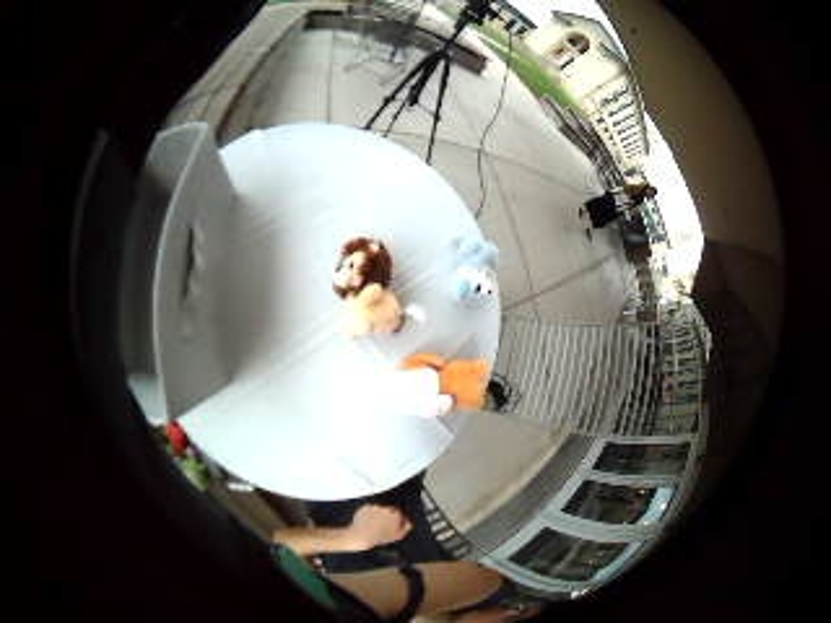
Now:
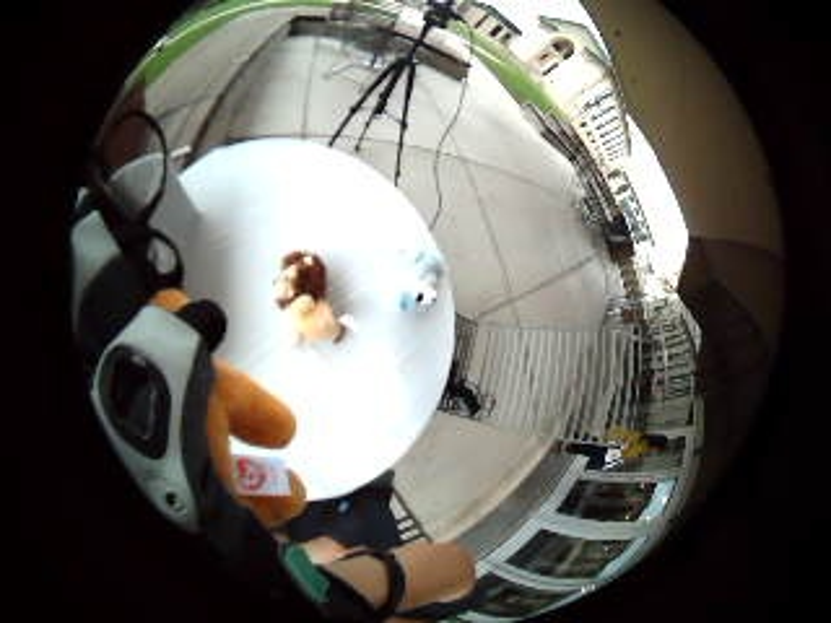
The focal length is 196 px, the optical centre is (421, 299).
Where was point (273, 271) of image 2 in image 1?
[333, 257]
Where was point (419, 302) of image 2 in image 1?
[477, 293]
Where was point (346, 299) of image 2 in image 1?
[406, 289]
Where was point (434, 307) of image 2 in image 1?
[488, 299]
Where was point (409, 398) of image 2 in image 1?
hidden
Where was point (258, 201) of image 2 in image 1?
[306, 183]
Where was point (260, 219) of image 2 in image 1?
[310, 202]
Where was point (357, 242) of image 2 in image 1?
[412, 232]
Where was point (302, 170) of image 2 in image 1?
[351, 155]
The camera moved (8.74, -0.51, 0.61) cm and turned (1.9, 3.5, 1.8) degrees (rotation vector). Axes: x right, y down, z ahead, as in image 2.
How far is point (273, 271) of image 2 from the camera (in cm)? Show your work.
Same point in image 1: (333, 257)
Lens distortion: too large to triangulate
Depth by eye ≈ 30.3 cm
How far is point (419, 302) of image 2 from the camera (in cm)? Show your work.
Same point in image 1: (477, 293)
Lens distortion: small
Without the rotation = (477, 293) rotated by (-1.9, -3.5, -1.8) degrees = (464, 298)
Disparity in x = 464 − 419 = 45 px
Pixels from centre = 464 − 421 = 43 px
Depth = (focal length × move right − pixels from centre × move ahead) ÷ disparity = (196 × 8.74 − 43 × 0.61) ÷ 45 = (1713.04 − 26.23) ÷ 45 = 1686.81 ÷ 45 = 37.5 cm
